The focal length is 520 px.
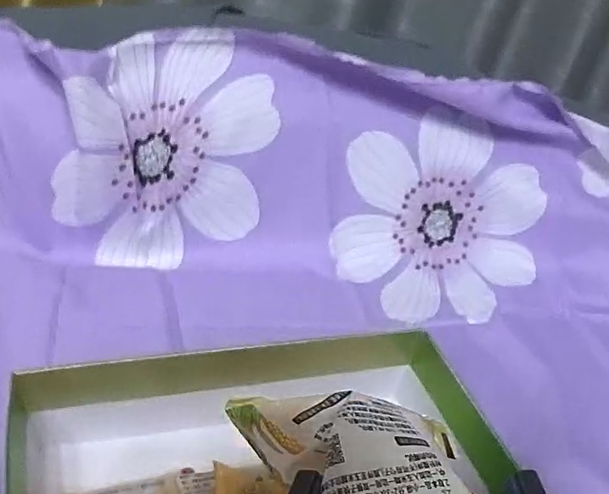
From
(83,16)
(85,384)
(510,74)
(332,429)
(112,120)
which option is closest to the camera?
(332,429)

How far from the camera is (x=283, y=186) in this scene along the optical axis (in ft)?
1.664

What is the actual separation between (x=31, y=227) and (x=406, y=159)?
0.381 m

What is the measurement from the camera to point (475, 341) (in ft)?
1.482

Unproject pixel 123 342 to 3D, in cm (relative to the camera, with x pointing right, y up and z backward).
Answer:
(-14.0, -6.6, -37.9)

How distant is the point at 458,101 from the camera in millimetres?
494

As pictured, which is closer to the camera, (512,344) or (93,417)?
(93,417)

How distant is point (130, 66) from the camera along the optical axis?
1.439ft

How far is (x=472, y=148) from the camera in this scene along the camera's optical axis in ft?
1.764

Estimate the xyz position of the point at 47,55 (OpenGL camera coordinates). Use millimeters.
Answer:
(-223, 169, -389)

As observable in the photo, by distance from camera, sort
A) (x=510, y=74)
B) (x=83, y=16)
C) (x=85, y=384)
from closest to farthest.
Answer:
(x=85, y=384), (x=83, y=16), (x=510, y=74)

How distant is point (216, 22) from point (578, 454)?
0.557m

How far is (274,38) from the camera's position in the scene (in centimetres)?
46.3

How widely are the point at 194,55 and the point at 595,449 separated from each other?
1.634ft

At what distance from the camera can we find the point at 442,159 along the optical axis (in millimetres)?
534

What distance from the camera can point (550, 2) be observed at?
3.022ft

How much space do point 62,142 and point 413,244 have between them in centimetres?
36.4

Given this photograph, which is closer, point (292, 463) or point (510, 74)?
point (292, 463)

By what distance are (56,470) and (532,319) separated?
0.450m

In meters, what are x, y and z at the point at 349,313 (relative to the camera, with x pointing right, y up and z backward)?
(0.040, -0.060, -0.465)

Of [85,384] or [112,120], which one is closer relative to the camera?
[85,384]

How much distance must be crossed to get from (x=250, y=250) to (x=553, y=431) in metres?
0.327

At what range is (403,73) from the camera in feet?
1.531
